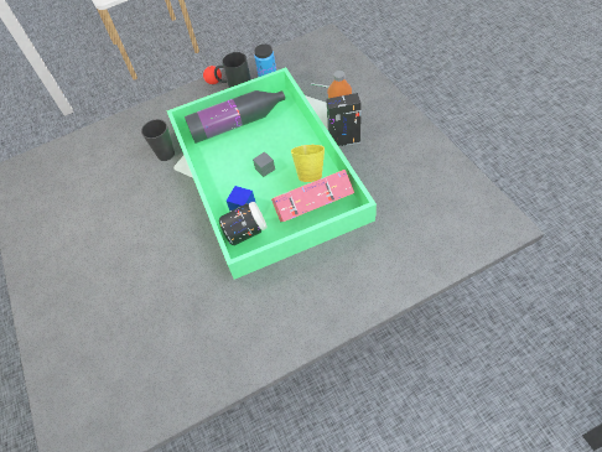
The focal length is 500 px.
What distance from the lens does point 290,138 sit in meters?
1.52

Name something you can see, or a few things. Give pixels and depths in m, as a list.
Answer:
- block [264, 164]: 1.421 m
- box [344, 119]: 1.402 m
- bottle [232, 114]: 1.499 m

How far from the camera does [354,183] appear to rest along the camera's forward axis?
1.34 metres

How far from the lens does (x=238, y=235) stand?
1.27 m

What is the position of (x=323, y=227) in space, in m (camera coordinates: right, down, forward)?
(0.057, 0.003, 1.261)

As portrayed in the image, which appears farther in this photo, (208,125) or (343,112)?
(208,125)

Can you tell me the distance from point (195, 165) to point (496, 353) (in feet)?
3.92

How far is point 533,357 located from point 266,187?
1.09 metres

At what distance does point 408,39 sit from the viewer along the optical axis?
2724 mm

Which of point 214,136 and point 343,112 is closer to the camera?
point 343,112

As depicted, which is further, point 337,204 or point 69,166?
point 69,166

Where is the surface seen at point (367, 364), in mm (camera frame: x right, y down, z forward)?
(231, 484, 1783)

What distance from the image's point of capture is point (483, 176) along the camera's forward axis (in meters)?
1.39

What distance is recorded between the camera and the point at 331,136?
4.645 feet

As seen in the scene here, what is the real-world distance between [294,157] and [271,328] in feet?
1.44

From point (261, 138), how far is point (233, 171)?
0.487 feet

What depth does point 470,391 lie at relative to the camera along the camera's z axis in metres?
1.71

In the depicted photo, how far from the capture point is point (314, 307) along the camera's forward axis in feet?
4.00
